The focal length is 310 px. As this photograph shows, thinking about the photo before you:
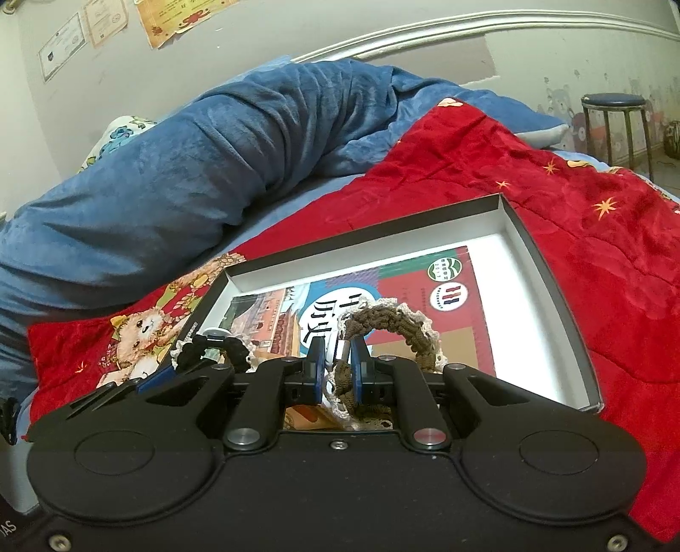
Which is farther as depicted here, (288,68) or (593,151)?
(593,151)

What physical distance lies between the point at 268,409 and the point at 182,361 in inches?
6.14

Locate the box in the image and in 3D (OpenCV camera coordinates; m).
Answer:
(531, 242), at (0.138, -0.018, 0.197)

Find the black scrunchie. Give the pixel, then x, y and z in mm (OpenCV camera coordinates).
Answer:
(228, 348), at (-73, 55, 199)

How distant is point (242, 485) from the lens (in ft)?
0.137

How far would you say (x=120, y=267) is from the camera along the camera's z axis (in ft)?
1.608

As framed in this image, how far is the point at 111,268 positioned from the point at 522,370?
2.054 feet

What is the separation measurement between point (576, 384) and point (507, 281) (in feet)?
0.370

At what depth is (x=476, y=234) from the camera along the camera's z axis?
0.918ft

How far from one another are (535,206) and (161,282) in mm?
627

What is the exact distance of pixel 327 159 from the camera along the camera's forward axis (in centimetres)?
68.8

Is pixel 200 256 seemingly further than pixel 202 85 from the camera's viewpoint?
No

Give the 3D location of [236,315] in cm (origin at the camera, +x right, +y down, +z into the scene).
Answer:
(-11.4, 5.4, 33.8)

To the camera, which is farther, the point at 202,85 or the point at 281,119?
the point at 202,85

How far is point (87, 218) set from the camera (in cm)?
44.5

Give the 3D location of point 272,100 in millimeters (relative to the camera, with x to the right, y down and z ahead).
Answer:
(-127, -319, 541)

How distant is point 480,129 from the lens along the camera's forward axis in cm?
45.8

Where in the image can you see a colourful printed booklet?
(433,306)

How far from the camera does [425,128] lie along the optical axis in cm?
51.8

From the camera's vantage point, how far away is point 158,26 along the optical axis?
77.2cm
